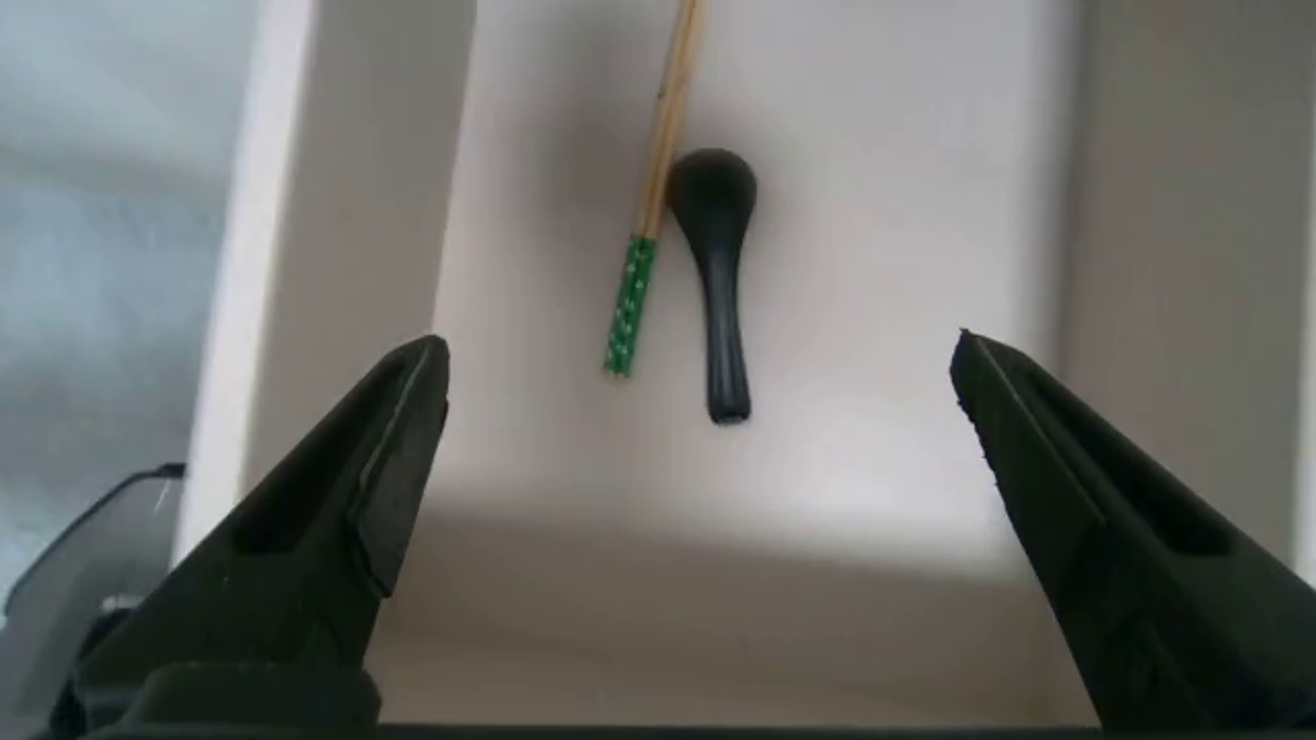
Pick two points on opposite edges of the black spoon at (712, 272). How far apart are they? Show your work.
Actual span ≈ 13.9 cm
Opposite edges: (712, 151), (712, 418)
Span in the image = 418 - 151 = 267 px
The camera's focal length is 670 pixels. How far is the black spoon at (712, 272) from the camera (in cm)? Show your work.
Distance from the camera = focal length · actual span / span in the image = 670 · 13.9 / 267 = 34.9 cm
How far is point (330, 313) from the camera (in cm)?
26.1
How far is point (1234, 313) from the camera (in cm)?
23.0
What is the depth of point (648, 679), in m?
0.32
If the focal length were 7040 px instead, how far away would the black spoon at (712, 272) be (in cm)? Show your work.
Distance from the camera = focal length · actual span / span in the image = 7040 · 13.9 / 267 = 366.5 cm
